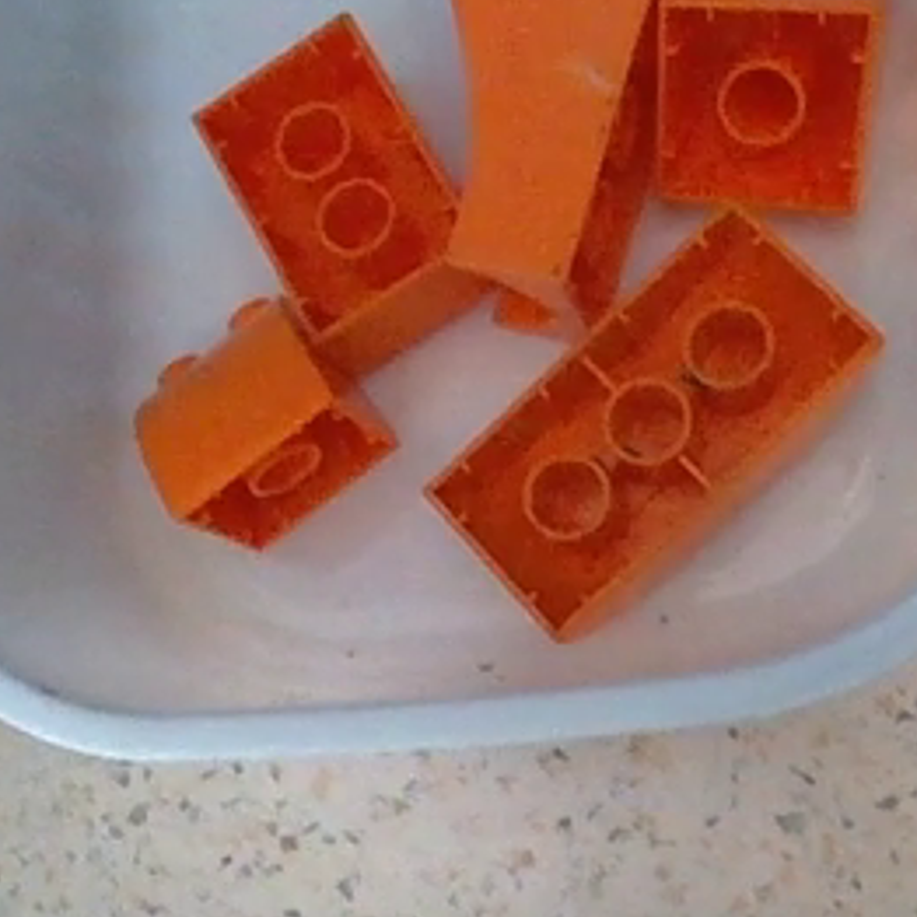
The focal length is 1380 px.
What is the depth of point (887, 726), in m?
0.21
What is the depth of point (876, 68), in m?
0.20
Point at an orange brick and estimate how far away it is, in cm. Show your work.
Pixel: (726, 358)
Opposite edges: (499, 574), (817, 279)
Size in pixels = sqrt((817 - 499)^2 + (574 - 279)^2) = 434 px
Real size ≈ 6.3 cm
Distance from the camera = focal length * real size / size in pixels = 1380 * 6.3 / 434 = 20.0 cm
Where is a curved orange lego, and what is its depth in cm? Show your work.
Pixel: (253, 435)
Opposite edges: (165, 501), (331, 368)
Size in pixels = sqrt((331 - 165)^2 + (501 - 368)^2) = 213 px
Real size ≈ 3.3 cm
Distance from the camera = focal length * real size / size in pixels = 1380 * 3.3 / 213 = 21.4 cm
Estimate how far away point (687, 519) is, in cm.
19.5
